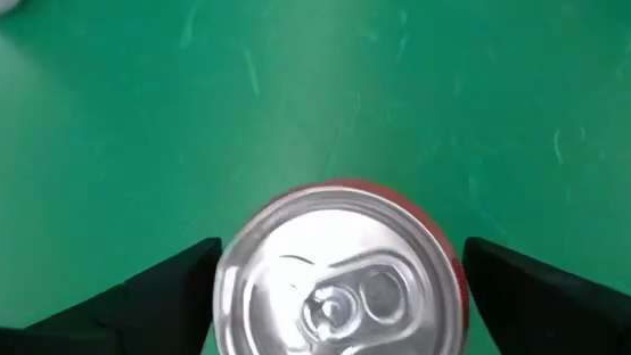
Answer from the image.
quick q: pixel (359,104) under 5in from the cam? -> no
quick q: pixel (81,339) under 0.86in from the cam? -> no
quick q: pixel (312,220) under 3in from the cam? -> no
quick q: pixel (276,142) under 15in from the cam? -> yes
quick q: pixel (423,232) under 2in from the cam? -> no
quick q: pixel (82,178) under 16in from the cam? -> yes
